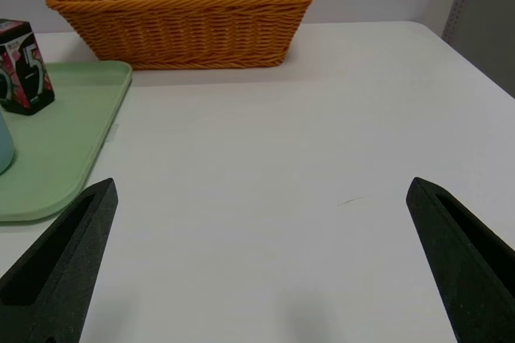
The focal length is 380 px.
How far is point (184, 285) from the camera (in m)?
0.224
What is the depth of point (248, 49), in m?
0.434
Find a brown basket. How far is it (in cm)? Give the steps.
Location: (156, 31)
Endpoints: (77, 31), (294, 31)
Size in the image = 294 − 77 = 217 px
Real size ≈ 24.2 cm
Depth = focal length × real size / size in the image = 380 × 24.2 / 217 = 42.4 cm
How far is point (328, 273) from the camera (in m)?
0.227
